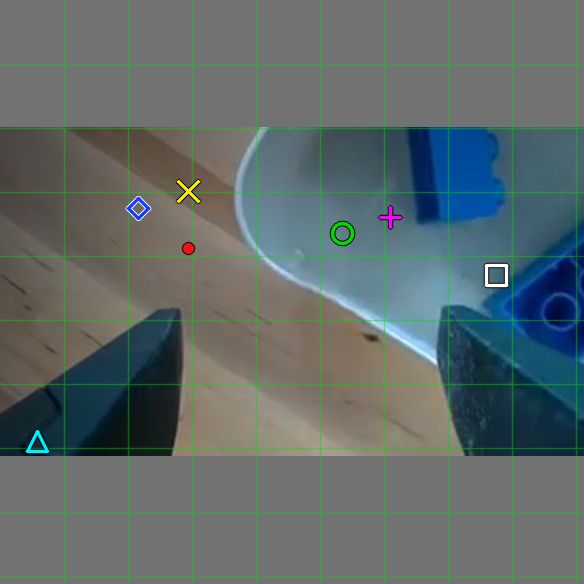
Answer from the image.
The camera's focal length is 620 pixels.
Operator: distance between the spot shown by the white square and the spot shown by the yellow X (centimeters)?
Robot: Taking depth into account, the spot shown by the white square and the spot shown by the yellow X are 12.5cm apart.
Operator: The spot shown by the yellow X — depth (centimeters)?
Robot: The spot shown by the yellow X lies at roughly 24.5cm from the camera.
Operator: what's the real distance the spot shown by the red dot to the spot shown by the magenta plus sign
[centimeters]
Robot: As the crow flies, the spot shown by the red dot to the spot shown by the magenta plus sign is 8.0cm.
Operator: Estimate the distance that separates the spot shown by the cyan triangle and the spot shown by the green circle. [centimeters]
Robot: Going straight from the spot shown by the cyan triangle to the spot shown by the green circle covers 19.2cm.
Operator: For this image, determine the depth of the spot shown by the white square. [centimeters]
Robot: The distance between the lens and the spot shown by the white square is 24.7cm.
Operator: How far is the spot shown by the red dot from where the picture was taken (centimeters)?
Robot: The camera depth at the spot shown by the red dot is 24.5cm.
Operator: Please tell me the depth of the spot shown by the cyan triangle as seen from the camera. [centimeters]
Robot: Looking through the camera, the spot shown by the cyan triangle is about 6.3cm away.
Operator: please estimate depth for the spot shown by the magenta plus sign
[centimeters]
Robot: The spot shown by the magenta plus sign is at a depth of 24.6cm.
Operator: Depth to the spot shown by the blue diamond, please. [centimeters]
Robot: The camera depth at the spot shown by the blue diamond is 24.4cm.
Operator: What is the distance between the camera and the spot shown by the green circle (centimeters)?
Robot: From the viewpoint of this photo, the spot shown by the green circle is 24.6cm away.
